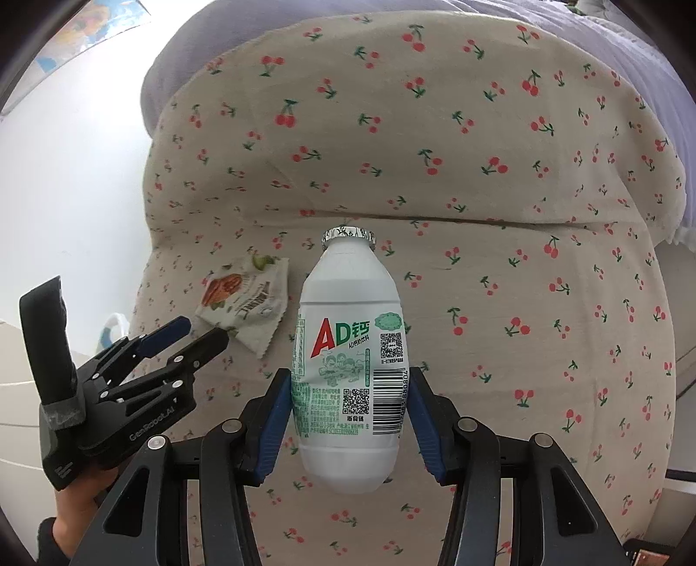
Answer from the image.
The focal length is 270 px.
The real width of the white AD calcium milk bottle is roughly 0.05 meters.
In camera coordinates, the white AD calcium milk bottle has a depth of 0.10 meters.
